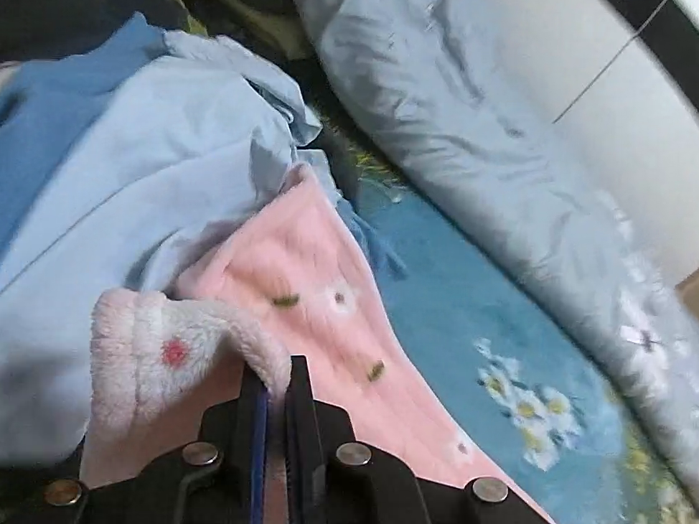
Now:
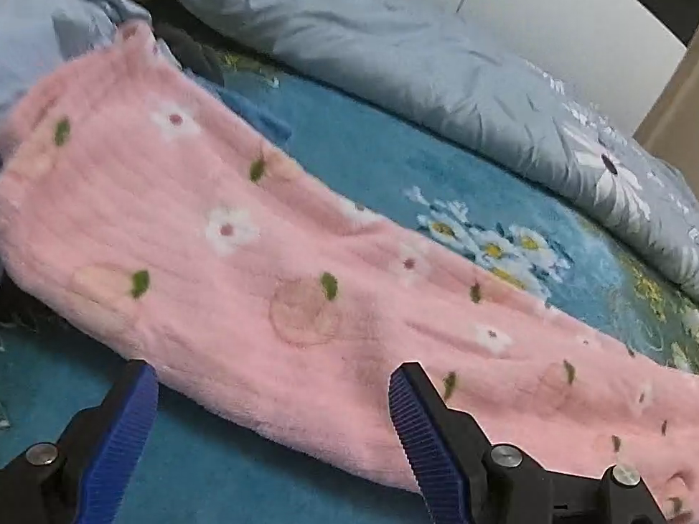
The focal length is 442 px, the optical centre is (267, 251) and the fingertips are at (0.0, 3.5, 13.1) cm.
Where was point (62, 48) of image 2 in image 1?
[252, 173]
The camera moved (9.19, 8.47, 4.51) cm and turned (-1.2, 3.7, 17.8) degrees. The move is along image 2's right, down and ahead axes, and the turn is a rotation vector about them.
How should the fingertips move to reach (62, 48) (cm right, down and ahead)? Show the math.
Same point in image 1: (252, 173)
Lens distortion: too large to triangulate
Depth ≈ 24.7 cm
Right of the camera ≈ -13.6 cm
Down from the camera ≈ -13.4 cm
Offset = (right, down, depth) − fingertips = (-13.6, -13.4, 24.7) − (0.0, 3.5, 13.1) = (-13.6, -16.9, 11.6) cm
If I closed now, would that point be between the fingertips? no
